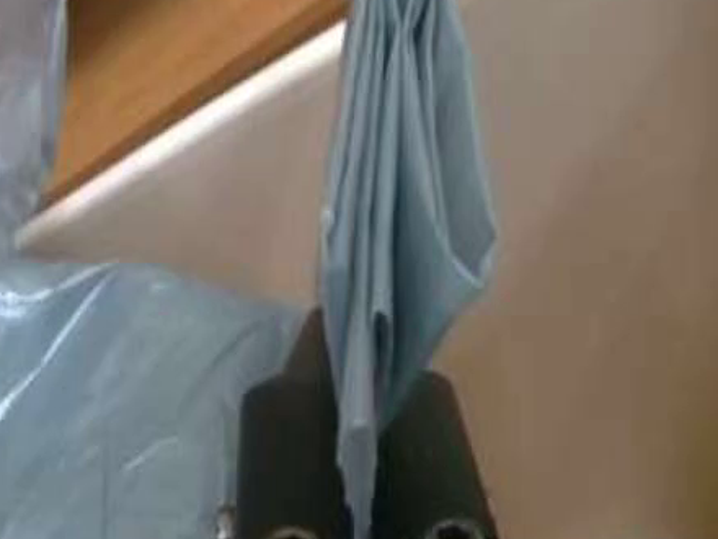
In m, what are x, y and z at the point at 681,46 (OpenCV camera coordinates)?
(0.072, -0.038, 0.187)

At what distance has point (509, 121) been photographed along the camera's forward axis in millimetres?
194

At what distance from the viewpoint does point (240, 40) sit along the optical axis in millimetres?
509

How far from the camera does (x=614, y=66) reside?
0.624 ft

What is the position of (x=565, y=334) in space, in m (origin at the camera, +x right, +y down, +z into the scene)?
(0.059, 0.014, 0.237)

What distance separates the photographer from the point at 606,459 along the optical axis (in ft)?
0.87

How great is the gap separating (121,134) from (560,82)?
0.41 m

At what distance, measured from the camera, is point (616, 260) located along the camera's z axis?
22.2 cm

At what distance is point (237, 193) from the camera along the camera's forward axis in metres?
0.20

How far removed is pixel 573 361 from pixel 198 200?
11.8 cm

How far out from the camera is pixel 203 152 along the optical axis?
0.648ft

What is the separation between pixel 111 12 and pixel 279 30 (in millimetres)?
171

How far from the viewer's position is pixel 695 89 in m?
0.19

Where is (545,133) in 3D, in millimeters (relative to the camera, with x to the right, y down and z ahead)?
(45, -25, 198)

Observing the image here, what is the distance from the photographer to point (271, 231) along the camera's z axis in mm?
211
